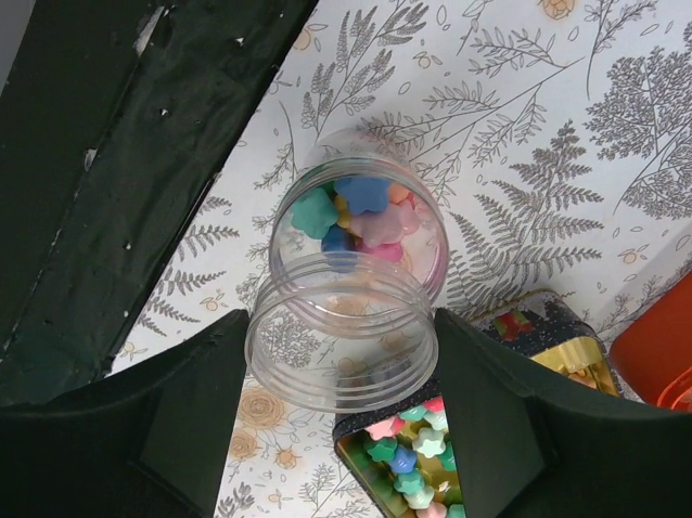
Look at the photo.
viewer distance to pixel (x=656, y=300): 11 in
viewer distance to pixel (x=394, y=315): 6 in
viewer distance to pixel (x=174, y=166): 10 in
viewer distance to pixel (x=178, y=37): 9 in
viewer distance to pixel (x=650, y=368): 10 in
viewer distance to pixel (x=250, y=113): 10 in
